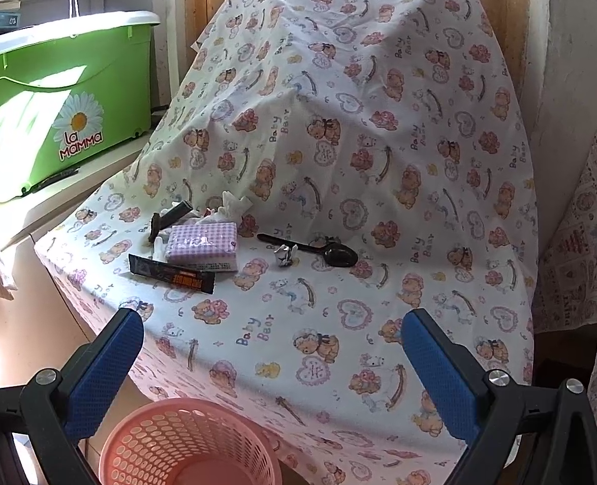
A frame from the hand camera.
**Could you work out the distance between the surface at <492, 329> and the surface at <487, 191>? (in inches)**
around 7.5in

**How far back from the lens is the surface at <183, 9>? (in inches)**
around 19.3in

**i need the depth for the surface at <435, 71>
(in inches)**
around 13.5in

